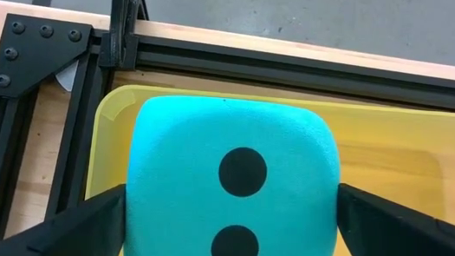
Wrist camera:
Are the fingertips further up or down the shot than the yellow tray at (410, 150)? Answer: down
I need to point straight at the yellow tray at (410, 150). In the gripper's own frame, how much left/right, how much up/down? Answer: 5.8 in right, then 0.9 in down
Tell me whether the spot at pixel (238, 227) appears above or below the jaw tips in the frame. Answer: below
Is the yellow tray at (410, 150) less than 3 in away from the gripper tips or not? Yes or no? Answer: no
